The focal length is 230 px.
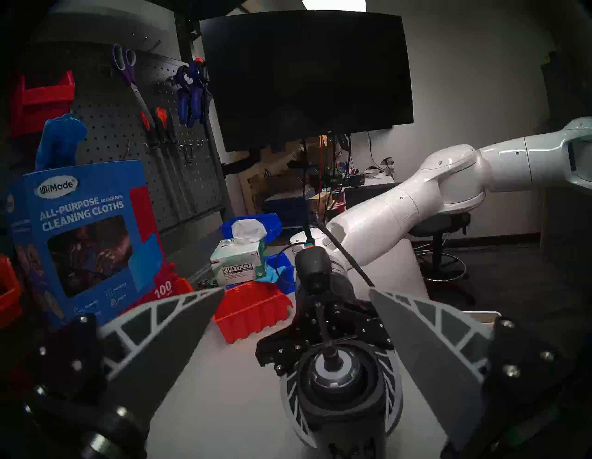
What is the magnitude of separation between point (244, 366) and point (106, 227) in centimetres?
32.3

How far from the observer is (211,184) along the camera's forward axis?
0.780 metres

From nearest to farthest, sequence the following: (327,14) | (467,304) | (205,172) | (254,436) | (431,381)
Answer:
(431,381) → (254,436) → (327,14) → (205,172) → (467,304)

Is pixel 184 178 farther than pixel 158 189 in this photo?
Yes

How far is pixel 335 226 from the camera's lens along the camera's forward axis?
1.317ft

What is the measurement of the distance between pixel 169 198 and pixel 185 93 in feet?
1.012

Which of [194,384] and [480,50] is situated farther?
[480,50]

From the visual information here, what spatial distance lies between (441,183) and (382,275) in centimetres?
28.6

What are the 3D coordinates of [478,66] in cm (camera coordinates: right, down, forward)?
(174.3, -156.1, 165.8)

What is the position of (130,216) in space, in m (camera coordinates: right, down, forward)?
(-0.238, -0.020, 0.300)

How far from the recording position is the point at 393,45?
602 millimetres

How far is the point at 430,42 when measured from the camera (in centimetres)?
173.0

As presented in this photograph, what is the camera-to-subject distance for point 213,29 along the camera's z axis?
50.3 cm

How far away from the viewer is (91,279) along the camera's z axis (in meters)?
0.238

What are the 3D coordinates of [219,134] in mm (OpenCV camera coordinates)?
(-309, -392, 882)

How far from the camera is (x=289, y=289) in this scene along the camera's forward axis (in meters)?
0.578

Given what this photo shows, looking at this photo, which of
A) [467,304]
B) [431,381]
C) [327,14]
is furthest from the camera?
[467,304]

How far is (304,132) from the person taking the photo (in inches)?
24.76

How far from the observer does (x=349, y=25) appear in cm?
56.2

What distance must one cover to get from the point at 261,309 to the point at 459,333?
16.77 inches

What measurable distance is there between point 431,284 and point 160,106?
2096mm

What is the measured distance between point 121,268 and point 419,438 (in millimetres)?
449

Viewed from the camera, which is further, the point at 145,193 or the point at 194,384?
the point at 194,384
